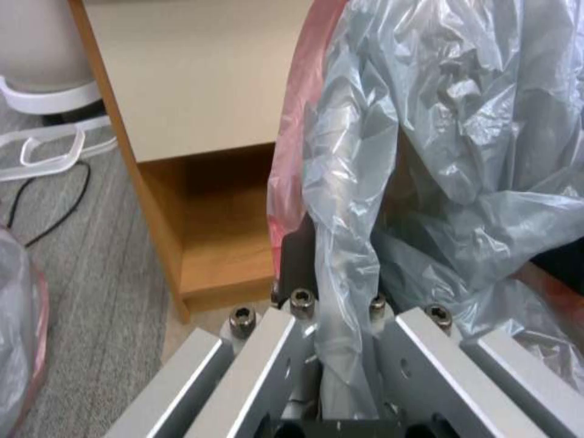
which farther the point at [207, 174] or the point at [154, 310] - the point at [207, 174]
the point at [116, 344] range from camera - 20.5 inches
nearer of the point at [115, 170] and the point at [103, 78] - the point at [103, 78]
